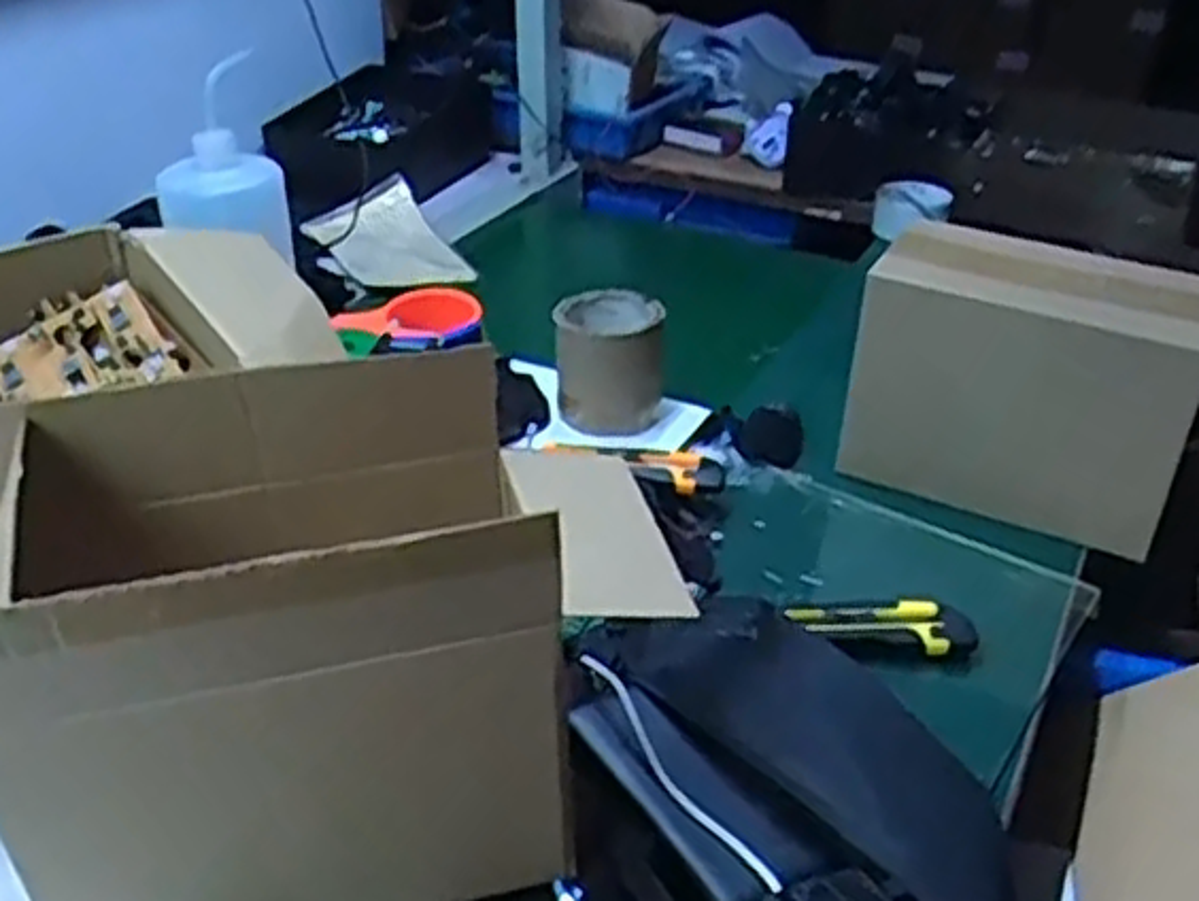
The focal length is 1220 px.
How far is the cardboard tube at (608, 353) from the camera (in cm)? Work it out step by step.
Edges: (608, 288), (608, 435)
Actual size across the view ≈ 11.4 cm
Size in the image = 435 - 288 = 147 px
Distance from the camera = focal length · actual size / size in the image = 1220 · 11.4 / 147 = 94.6 cm
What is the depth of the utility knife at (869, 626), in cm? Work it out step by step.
Edges: (783, 609), (977, 646)
Actual size across the view ≈ 12.4 cm
Size in the image = √((977 - 783)² + (646 - 609)²) = 197 px
Distance from the camera = focal length · actual size / size in the image = 1220 · 12.4 / 197 = 76.8 cm
